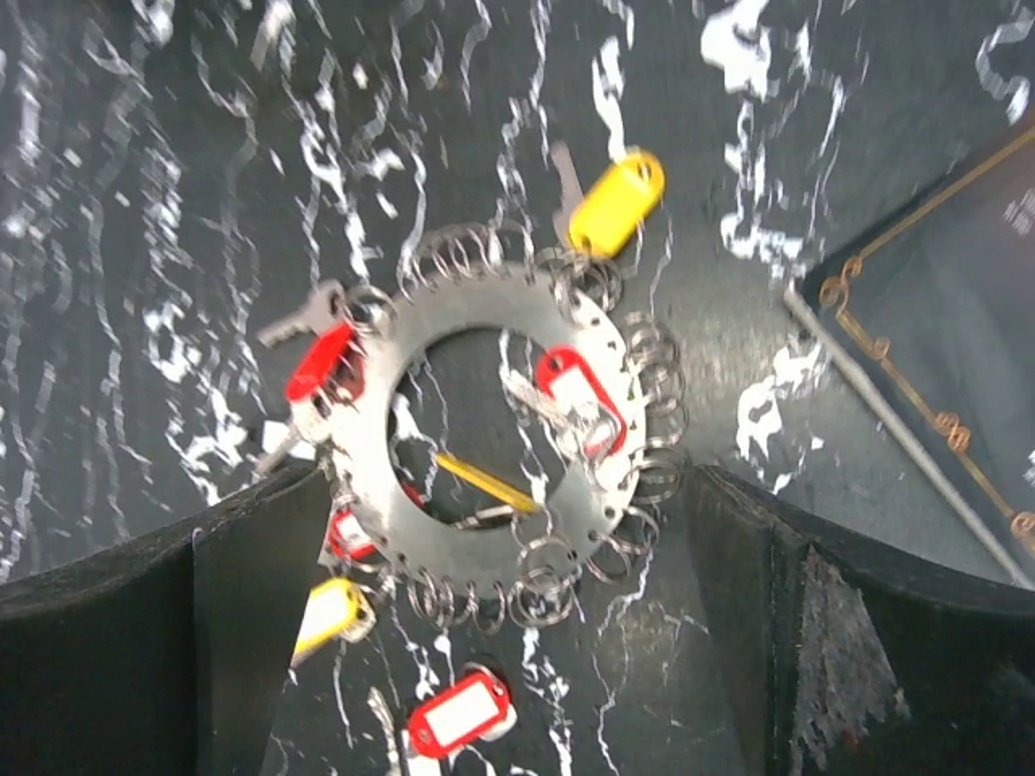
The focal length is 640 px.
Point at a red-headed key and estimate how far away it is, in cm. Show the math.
Position in the image: (464, 712)
Endpoints: (443, 691), (474, 740)
Size in the image = √((474 - 443)² + (740 - 691)²) = 58 px
True size ≈ 2.3 cm
Depth = focal length · true size / size in the image = 640 · 2.3 / 58 = 25.4 cm
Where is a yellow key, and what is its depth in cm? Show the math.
Position in the image: (623, 198)
Endpoints: (580, 251), (655, 157)
Size in the image = √((655 - 580)² + (251 - 157)²) = 120 px
True size ≈ 4.8 cm
Depth = focal length · true size / size in the image = 640 · 4.8 / 120 = 25.6 cm
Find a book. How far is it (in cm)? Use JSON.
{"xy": [922, 307], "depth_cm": 21.6}
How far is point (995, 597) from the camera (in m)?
0.066
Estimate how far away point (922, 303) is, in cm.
21.7
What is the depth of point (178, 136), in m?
0.339
